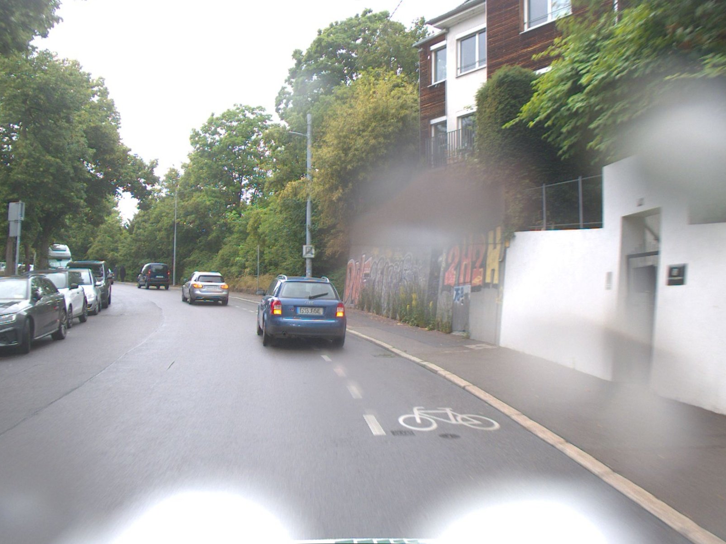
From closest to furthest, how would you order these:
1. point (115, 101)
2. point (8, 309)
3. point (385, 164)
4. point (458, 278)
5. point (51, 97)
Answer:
point (8, 309), point (458, 278), point (51, 97), point (385, 164), point (115, 101)

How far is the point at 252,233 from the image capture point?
48562mm

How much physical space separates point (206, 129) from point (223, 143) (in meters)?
3.69

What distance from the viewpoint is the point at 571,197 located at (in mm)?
15509

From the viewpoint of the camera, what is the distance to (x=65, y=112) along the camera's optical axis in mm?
26260

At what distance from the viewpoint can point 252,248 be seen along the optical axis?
51.1 m

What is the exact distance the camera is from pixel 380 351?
1524cm

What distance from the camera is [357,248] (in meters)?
30.1

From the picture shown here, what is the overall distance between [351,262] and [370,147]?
4624mm

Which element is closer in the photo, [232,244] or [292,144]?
[292,144]

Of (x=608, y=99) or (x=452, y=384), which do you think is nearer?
(x=452, y=384)

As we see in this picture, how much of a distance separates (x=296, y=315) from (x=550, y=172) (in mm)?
6177

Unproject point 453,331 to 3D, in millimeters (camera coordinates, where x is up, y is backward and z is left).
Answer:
(-1417, -18289, -2262)

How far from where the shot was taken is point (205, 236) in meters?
63.9

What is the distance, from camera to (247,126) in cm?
5828

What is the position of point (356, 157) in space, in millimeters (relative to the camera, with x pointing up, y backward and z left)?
(4477, -30090, 271)

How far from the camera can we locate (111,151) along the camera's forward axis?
33245mm

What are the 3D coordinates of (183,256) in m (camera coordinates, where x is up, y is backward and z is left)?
(1.44, -71.75, 17.57)

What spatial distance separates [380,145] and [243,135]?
31510mm

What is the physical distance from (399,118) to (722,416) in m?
23.8

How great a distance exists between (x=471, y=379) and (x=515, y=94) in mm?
7077

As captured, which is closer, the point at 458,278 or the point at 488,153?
the point at 488,153

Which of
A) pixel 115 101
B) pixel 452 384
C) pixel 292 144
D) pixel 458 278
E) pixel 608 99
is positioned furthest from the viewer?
pixel 292 144
